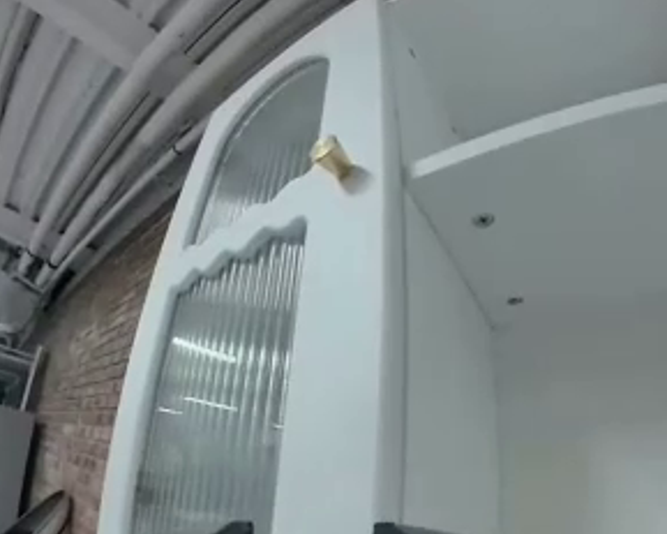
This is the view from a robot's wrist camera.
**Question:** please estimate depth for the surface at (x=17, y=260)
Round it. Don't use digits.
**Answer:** Two hundred forty-seven centimetres.

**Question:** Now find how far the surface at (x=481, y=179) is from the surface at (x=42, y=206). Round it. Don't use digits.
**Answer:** Three hundred one centimetres.

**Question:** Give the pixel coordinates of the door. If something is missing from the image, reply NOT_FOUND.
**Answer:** (x=338, y=442)

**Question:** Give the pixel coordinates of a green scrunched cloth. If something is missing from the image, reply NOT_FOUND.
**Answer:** NOT_FOUND

